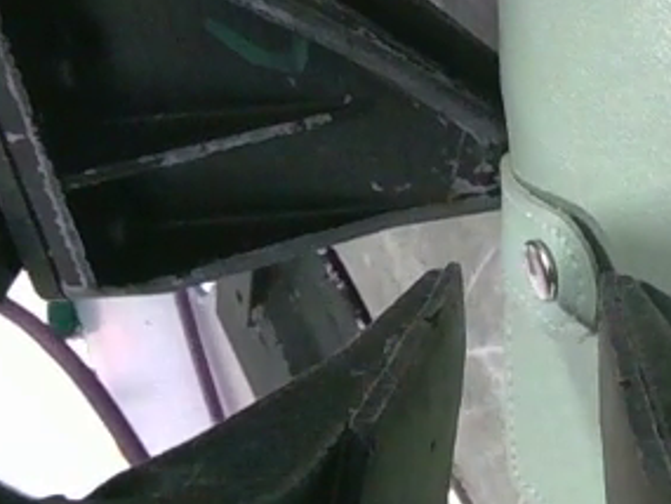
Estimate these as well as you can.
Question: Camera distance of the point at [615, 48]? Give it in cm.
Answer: approx. 12.6 centimeters

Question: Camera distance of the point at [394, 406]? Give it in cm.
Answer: approx. 9.6 centimeters

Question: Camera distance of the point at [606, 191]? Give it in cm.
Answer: approx. 13.6 centimeters

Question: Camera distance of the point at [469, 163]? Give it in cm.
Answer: approx. 17.5 centimeters

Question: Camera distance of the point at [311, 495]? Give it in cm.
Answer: approx. 7.4 centimeters

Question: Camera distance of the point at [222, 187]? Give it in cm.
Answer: approx. 18.2 centimeters

